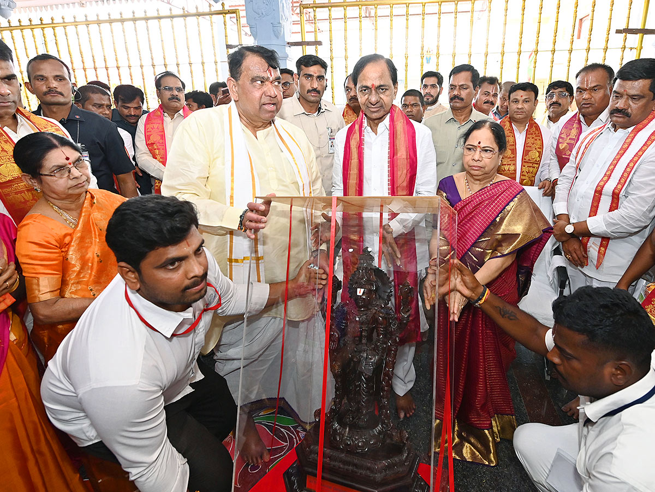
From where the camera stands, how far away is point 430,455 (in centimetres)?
145

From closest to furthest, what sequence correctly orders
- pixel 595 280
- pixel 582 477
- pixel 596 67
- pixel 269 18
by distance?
pixel 582 477, pixel 595 280, pixel 596 67, pixel 269 18

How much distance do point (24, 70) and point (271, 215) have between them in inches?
368

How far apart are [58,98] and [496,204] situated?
10.3 ft

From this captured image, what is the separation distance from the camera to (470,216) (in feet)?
6.75

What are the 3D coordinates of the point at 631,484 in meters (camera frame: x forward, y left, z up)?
(1.12, -0.84, -0.66)

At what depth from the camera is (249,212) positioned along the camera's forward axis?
5.57 ft

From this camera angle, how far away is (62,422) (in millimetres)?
1633

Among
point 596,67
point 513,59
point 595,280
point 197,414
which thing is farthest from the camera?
point 513,59

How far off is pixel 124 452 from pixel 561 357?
61.4 inches

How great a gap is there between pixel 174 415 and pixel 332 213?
1165mm

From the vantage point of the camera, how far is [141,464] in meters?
1.41

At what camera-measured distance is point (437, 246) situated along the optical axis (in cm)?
143

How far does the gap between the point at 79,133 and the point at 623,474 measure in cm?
355

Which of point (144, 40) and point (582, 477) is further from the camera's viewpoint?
point (144, 40)

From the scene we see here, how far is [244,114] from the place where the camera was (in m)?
2.18

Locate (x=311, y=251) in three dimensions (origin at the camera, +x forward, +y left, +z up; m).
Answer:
(1.56, 0.06, -0.02)

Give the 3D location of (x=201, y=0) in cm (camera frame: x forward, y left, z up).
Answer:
(1417, 440, 857)

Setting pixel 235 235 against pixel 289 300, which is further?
pixel 235 235

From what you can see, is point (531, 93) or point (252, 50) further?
point (531, 93)

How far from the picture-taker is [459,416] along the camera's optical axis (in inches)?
86.4

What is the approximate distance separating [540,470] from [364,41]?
690 inches

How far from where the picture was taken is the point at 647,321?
1311mm
